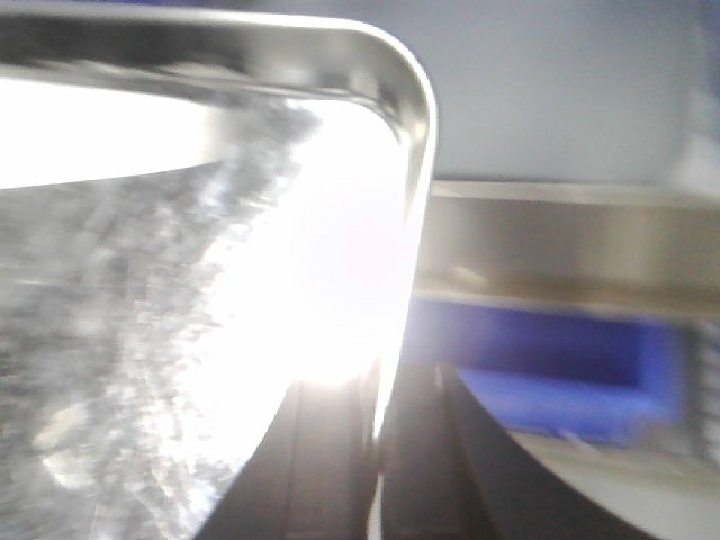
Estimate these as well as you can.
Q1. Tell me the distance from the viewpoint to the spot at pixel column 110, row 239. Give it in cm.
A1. 16.3 cm.

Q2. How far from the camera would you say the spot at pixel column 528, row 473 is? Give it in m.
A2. It's 0.074 m away.

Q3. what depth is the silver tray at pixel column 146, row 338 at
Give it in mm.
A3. The camera is 153 mm from the silver tray at pixel column 146, row 338.

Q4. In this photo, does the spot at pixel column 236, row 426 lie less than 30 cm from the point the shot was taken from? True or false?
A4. true

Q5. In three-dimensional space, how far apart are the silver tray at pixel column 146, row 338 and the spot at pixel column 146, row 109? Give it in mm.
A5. ~73 mm

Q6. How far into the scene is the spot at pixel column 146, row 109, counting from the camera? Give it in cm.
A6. Close to 17.7 cm.

